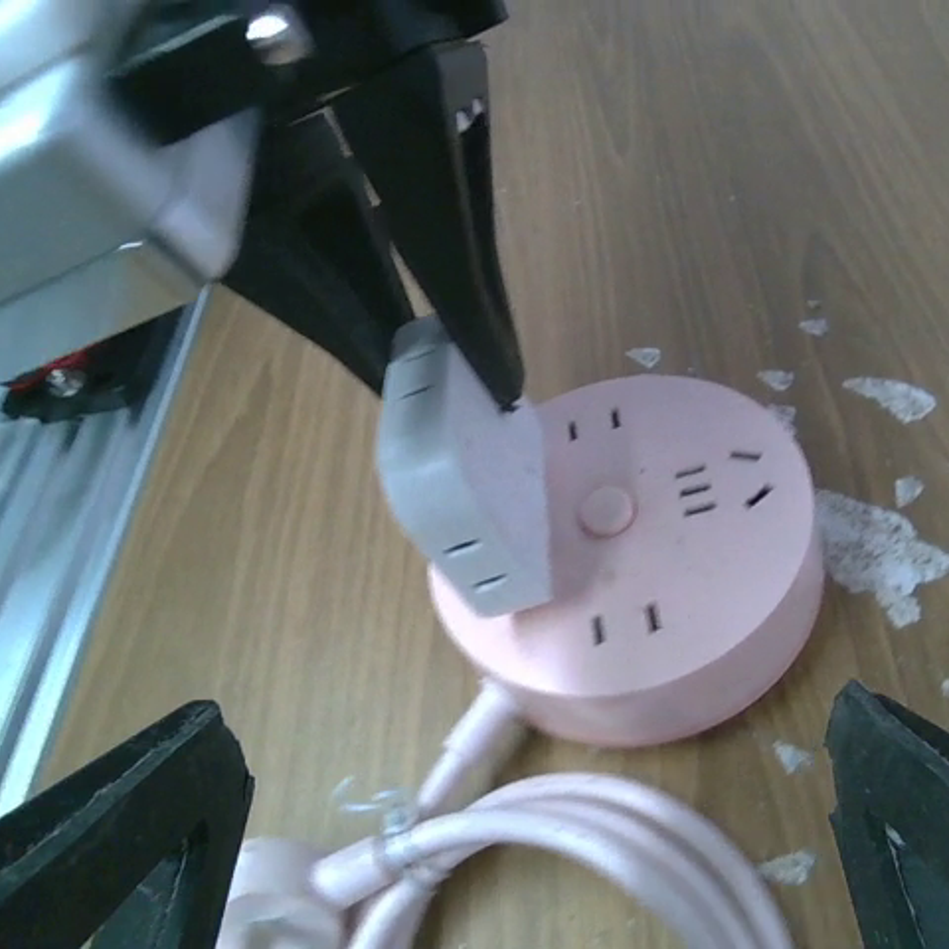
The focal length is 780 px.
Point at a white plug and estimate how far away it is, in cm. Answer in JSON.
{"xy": [457, 459], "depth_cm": 14.8}
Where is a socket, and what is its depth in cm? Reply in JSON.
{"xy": [681, 499], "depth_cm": 19.6}
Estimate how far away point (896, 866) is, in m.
0.081
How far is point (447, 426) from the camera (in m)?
0.151
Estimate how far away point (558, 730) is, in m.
0.190
